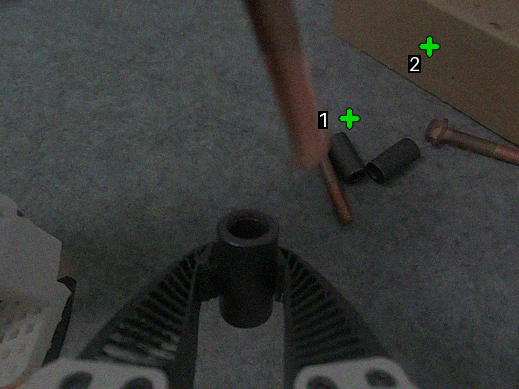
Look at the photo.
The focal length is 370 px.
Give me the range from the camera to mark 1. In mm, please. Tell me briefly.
It's about 284 mm away.
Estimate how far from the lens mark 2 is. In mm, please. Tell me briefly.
It's about 260 mm away.
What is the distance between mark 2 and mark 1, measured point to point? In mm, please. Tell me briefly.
It comes to 72 mm.
